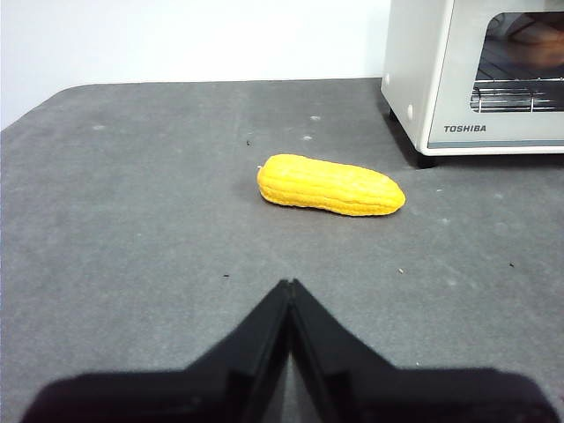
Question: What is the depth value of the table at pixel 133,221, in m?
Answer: The table at pixel 133,221 sits about 0.364 m away.

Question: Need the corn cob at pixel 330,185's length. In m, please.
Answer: Estimated 0.136 m.

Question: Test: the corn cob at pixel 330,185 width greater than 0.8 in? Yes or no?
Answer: Yes

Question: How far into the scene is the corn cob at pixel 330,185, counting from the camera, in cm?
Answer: I'd say 35.2 cm.

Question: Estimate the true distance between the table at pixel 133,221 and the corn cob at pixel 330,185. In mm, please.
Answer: Roughly 181 mm.

